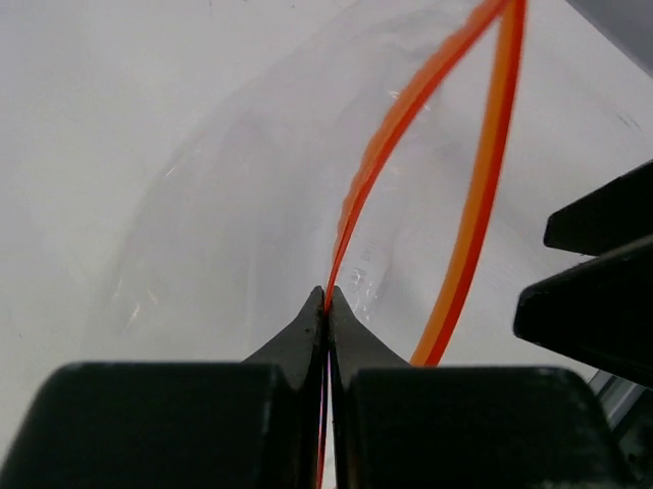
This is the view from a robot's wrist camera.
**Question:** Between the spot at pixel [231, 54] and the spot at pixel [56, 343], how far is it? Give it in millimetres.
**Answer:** 282 millimetres.

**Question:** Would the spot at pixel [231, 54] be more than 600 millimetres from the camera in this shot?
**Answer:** No.

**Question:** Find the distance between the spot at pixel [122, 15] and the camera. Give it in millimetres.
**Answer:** 367 millimetres.

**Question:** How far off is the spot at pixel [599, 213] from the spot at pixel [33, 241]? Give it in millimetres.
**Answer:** 367 millimetres.

